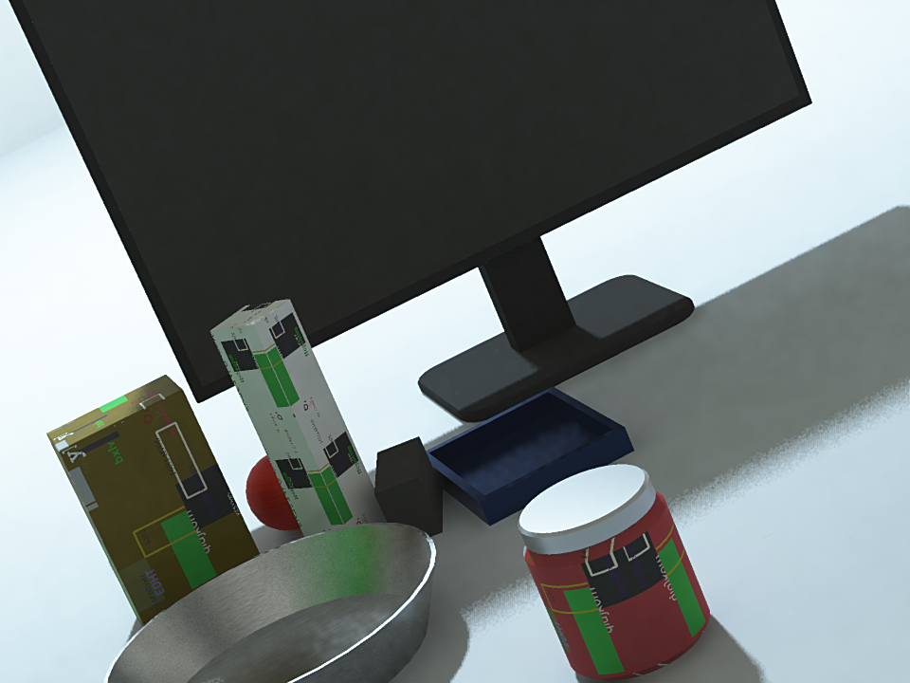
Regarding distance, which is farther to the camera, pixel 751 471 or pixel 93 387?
pixel 93 387

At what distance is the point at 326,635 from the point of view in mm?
1524

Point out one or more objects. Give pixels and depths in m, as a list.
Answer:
- jar (612, 573): 1.272 m
- box (297, 417): 1.598 m

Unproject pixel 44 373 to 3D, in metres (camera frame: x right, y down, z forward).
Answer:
(-0.469, 0.036, 2.551)

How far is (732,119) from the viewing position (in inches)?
75.21

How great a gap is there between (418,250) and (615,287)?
0.210 metres

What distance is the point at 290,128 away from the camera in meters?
1.800

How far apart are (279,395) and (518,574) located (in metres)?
0.227

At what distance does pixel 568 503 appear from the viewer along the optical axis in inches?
51.42

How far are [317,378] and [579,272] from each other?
1.732 feet

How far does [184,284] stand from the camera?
1.798 m

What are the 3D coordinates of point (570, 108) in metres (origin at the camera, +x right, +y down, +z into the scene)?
(0.096, -0.194, 1.866)

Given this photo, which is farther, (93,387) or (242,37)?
(93,387)

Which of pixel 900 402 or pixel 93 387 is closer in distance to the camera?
pixel 900 402

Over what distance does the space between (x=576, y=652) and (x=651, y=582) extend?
0.213 ft

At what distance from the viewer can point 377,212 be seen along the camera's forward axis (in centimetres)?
183.4

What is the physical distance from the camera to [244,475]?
6.315ft

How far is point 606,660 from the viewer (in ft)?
4.243
